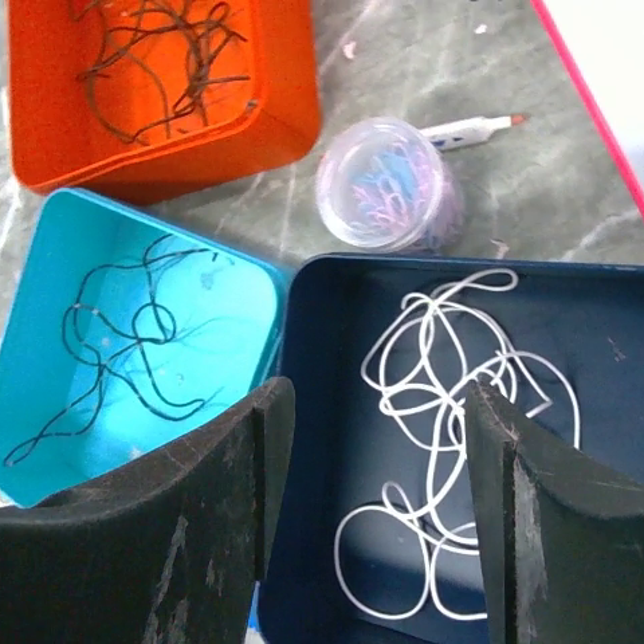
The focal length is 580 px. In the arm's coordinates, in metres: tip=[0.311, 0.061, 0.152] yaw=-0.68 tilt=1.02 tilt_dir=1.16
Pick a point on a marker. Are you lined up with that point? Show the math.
Marker: at (463, 133)
Going straight down, the gripper lands at: (509, 383)
Error right in the picture ~ -0.019 m
Error up in the picture ~ 0.124 m
Picture right, in the arm's axes = (cos(yaw), sin(yaw)) = (cos(-0.68), sin(-0.68)) = (0.778, -0.629)
Picture up, in the arm's axes = (-sin(yaw), cos(yaw)) = (0.629, 0.778)
Move = error right * picture right + error up * picture up = -0.019 * (0.778, -0.629) + 0.124 * (0.629, 0.778) = (0.063, 0.108) m
Target = tip + move = (0.311, 0.061) + (0.063, 0.108) = (0.374, 0.169) m
Length of the move = sqrt(0.063**2 + 0.108**2) = 0.125 m
Lined up (within 0.02 m)? 0.125 >= 0.02, so no
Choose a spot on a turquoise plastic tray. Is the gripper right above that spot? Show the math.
Turquoise plastic tray: at (222, 294)
Going straight down, the gripper lands at: (509, 383)
Error right in the picture ~ -0.174 m
Error up in the picture ~ 0.052 m
Picture right, in the arm's axes = (cos(yaw), sin(yaw)) = (cos(-0.68), sin(-0.68)) = (0.778, -0.629)
Picture up, in the arm's axes = (-sin(yaw), cos(yaw)) = (0.629, 0.778)
Move = error right * picture right + error up * picture up = -0.174 * (0.778, -0.629) + 0.052 * (0.629, 0.778) = (-0.103, 0.150) m
Target = tip + move = (0.311, 0.061) + (-0.103, 0.150) = (0.208, 0.211) m
Length of the move = sqrt((-0.103)**2 + 0.150**2) = 0.182 m
Lined up (within 0.02 m)? 0.182 >= 0.02, so no
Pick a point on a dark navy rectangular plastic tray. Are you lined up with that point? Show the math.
Dark navy rectangular plastic tray: at (637, 328)
Going straight down, the gripper lands at: (509, 383)
Error right in the picture ~ 0.058 m
Error up in the picture ~ 0.025 m
Picture right, in the arm's axes = (cos(yaw), sin(yaw)) = (cos(-0.68), sin(-0.68)) = (0.778, -0.629)
Picture up, in the arm's axes = (-sin(yaw), cos(yaw)) = (0.629, 0.778)
Move = error right * picture right + error up * picture up = 0.058 * (0.778, -0.629) + 0.025 * (0.629, 0.778) = (0.061, -0.017) m
Target = tip + move = (0.311, 0.061) + (0.061, -0.017) = (0.372, 0.044) m
Length of the move = sqrt(0.061**2 + (-0.017)**2) = 0.063 m
Lined up (within 0.02 m)? 0.063 >= 0.02, so no
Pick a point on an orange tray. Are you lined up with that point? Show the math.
Orange tray: at (258, 134)
Going straight down, the gripper lands at: (509, 383)
Error right in the picture ~ -0.119 m
Error up in the picture ~ 0.128 m
Picture right, in the arm's axes = (cos(yaw), sin(yaw)) = (cos(-0.68), sin(-0.68)) = (0.778, -0.629)
Picture up, in the arm's axes = (-sin(yaw), cos(yaw)) = (0.629, 0.778)
Move = error right * picture right + error up * picture up = -0.119 * (0.778, -0.629) + 0.128 * (0.629, 0.778) = (-0.012, 0.174) m
Target = tip + move = (0.311, 0.061) + (-0.012, 0.174) = (0.299, 0.235) m
Length of the move = sqrt((-0.012)**2 + 0.174**2) = 0.174 m
Lined up (within 0.02 m)? 0.174 >= 0.02, so no
